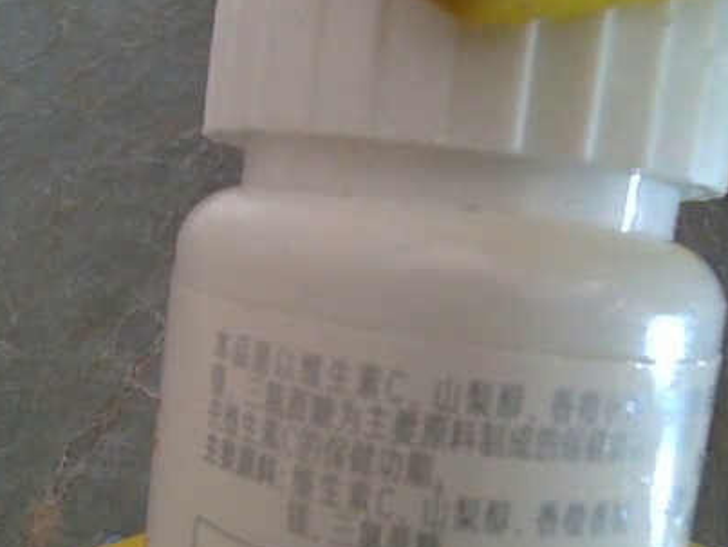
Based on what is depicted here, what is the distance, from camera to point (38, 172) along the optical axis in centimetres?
36.1

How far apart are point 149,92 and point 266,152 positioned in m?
0.383

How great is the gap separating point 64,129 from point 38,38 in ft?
0.293

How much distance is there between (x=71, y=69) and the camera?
0.417 meters

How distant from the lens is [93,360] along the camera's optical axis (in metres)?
0.295

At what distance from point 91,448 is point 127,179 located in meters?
0.150

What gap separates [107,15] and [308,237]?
0.465m

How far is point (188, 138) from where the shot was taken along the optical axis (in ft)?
1.279

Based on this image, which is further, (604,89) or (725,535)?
(725,535)

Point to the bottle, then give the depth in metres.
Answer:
(436, 394), 0.049 metres

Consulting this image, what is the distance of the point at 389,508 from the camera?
0.049 m

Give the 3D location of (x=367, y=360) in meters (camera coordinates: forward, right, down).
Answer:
(0.049, 0.000, 0.006)

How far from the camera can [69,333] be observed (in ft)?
0.991

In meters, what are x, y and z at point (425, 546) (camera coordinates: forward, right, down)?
(0.049, 0.004, 0.019)

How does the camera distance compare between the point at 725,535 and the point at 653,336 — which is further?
the point at 725,535

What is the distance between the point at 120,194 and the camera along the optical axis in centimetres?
35.8

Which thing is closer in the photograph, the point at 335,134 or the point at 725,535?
the point at 335,134

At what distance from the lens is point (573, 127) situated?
0.164ft
